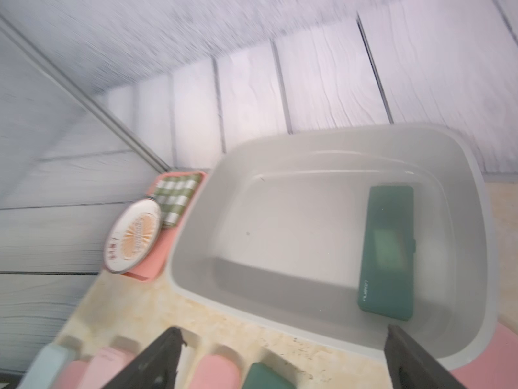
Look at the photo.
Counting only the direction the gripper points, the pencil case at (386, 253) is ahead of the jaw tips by 19 centimeters.
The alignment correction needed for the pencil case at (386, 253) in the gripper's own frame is 15 centimeters right and 11 centimeters down.
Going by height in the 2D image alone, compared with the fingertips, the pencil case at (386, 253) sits higher.
